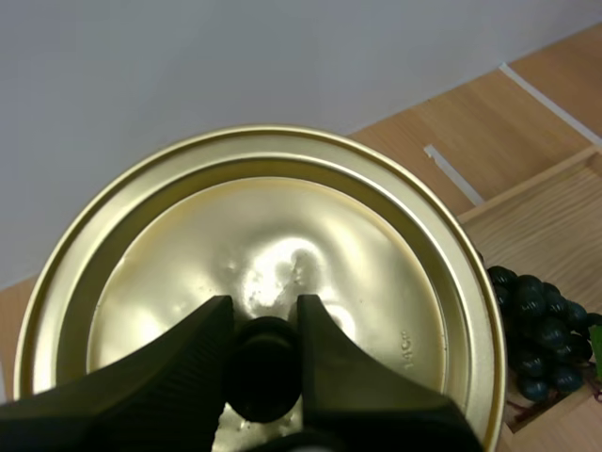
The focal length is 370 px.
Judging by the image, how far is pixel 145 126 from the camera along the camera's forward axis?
0.273 metres

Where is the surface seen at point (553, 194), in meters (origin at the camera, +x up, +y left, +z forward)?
(0.030, -0.240, 0.354)

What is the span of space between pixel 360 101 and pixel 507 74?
215 millimetres

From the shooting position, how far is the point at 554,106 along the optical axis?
0.423 meters

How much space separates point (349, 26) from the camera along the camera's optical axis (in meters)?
0.296

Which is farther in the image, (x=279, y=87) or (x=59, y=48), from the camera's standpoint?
(x=279, y=87)

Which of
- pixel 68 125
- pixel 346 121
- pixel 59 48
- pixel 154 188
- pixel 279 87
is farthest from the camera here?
pixel 346 121

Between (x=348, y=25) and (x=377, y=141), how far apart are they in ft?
0.454

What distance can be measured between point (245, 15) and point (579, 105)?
1.313 feet

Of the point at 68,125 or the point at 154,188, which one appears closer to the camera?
the point at 154,188

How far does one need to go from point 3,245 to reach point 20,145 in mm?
107

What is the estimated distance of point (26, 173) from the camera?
0.254 metres

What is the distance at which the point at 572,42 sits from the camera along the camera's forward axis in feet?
1.562

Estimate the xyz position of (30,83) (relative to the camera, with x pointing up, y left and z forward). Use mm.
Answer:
(82, 161, 210)

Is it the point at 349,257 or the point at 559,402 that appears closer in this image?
the point at 349,257

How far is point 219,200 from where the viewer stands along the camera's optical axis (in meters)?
0.166

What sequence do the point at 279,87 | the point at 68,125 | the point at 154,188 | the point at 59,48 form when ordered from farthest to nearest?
the point at 279,87 > the point at 68,125 > the point at 59,48 > the point at 154,188

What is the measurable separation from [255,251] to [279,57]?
7.44 inches

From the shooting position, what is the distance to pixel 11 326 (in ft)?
1.031

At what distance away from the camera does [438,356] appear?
0.515 ft

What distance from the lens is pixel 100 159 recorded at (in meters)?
0.275

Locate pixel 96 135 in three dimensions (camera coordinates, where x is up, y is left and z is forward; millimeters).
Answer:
(64, 150, 258)

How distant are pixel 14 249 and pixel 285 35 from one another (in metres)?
0.281
